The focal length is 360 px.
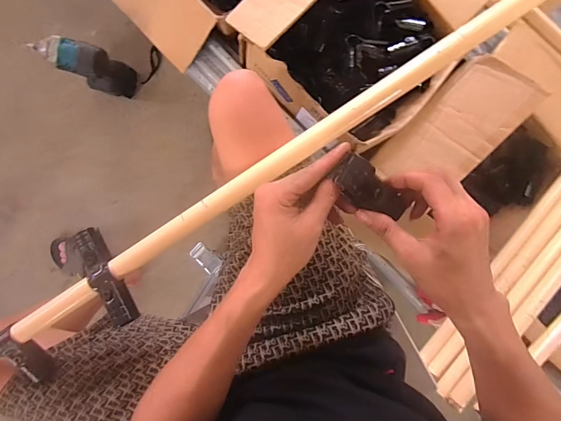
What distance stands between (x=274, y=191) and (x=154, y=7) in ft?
1.952

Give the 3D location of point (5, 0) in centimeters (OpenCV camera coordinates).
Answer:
(-70.9, -54.2, 86.6)

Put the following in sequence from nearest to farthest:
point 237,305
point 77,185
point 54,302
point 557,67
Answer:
point 237,305 < point 54,302 < point 557,67 < point 77,185

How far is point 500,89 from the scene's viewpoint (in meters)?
0.671

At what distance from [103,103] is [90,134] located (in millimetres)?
91

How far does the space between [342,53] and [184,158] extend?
1.671 feet

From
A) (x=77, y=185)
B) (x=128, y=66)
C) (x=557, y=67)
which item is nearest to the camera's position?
(x=557, y=67)

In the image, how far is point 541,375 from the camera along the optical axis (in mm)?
347

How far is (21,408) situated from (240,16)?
71.4 cm

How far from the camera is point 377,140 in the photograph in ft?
2.280

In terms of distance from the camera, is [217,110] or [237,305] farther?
[217,110]

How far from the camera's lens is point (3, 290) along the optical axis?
102.7 centimetres

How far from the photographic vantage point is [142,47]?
0.873m

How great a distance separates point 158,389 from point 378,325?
271mm

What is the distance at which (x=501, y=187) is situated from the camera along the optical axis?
800mm

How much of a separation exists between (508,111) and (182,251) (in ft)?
2.566

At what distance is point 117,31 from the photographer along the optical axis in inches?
33.01

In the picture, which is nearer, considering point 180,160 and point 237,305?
point 237,305

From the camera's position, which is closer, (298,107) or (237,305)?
(237,305)

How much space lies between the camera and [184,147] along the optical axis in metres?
0.988

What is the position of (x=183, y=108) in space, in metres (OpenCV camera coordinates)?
(-0.267, -0.278, 0.953)

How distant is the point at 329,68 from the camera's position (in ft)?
2.412

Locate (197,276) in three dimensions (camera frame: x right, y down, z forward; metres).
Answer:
(-0.229, 0.182, 0.965)
